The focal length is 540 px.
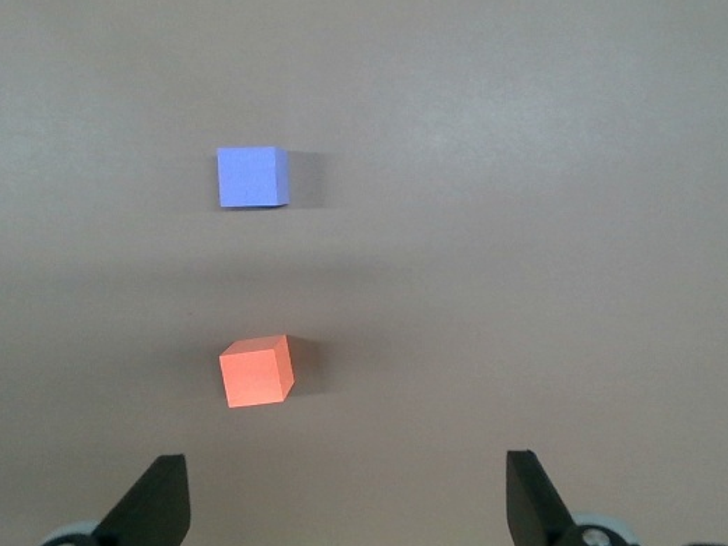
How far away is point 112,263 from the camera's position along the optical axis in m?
0.64

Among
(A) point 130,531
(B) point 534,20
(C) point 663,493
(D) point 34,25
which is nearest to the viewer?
(A) point 130,531

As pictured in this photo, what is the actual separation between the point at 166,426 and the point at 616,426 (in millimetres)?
545

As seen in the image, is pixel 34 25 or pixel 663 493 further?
pixel 663 493

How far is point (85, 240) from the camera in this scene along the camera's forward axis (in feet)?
2.10

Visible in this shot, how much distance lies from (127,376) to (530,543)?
2.069ft

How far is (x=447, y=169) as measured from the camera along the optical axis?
598mm

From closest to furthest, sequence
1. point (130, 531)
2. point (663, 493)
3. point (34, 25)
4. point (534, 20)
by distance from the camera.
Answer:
point (130, 531) → point (534, 20) → point (34, 25) → point (663, 493)

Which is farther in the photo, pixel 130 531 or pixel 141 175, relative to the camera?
pixel 141 175

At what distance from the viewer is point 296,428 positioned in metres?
0.66

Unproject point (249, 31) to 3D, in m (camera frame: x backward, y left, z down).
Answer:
(-0.588, 0.125, -0.264)

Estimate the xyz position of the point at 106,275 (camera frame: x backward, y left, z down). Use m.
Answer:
(-0.646, 0.303, 0.003)

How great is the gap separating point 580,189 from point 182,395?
52.6 cm

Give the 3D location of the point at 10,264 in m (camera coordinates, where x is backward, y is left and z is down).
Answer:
(-0.651, 0.419, -0.010)

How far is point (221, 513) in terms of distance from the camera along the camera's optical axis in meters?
0.69

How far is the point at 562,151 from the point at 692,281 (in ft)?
0.69

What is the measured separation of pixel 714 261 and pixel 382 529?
1.667 ft

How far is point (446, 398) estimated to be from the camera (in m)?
0.64

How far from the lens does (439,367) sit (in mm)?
637

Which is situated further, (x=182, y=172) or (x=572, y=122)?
(x=182, y=172)

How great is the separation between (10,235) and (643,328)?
74.7 cm

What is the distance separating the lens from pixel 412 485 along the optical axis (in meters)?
0.66

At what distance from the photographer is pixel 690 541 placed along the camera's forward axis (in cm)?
65.1
